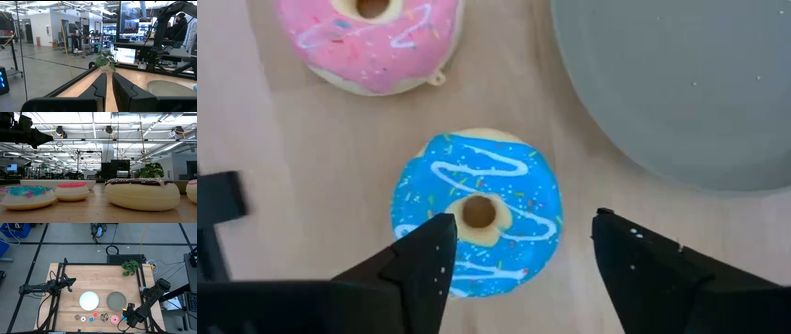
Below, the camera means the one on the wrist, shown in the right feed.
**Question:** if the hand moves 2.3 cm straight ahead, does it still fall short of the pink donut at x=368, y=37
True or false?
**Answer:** true

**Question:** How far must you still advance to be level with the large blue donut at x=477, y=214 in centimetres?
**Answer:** 3.7

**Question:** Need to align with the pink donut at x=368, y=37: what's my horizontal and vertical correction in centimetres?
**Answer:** left: 6.4 and up: 6.3

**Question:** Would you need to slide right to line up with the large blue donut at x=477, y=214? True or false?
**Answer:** false

